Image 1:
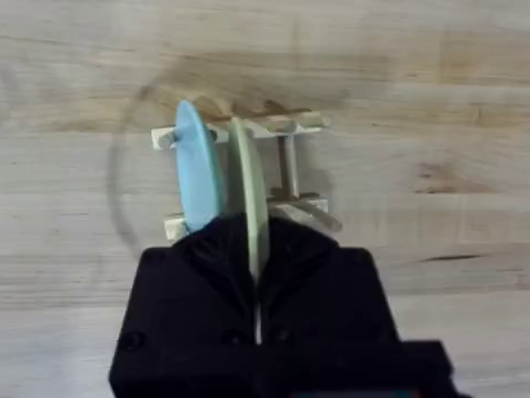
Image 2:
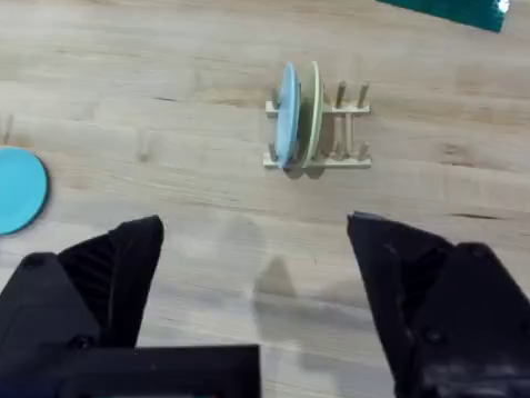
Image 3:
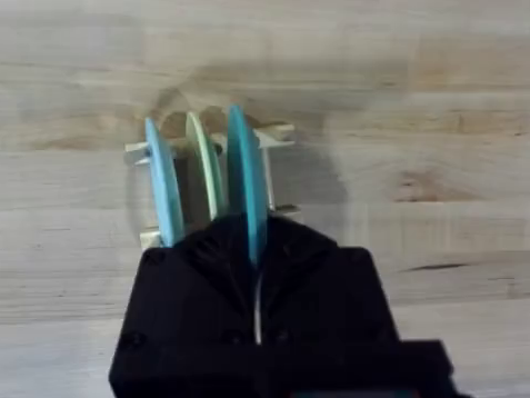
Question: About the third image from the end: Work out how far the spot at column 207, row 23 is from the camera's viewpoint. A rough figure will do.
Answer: Around 29 centimetres.

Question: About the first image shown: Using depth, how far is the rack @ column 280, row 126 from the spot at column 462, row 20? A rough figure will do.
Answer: Roughly 17 centimetres.

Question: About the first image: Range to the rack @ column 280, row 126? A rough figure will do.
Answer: Looks like 30 centimetres.

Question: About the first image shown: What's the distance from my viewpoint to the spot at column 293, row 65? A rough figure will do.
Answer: The depth is 31 centimetres.

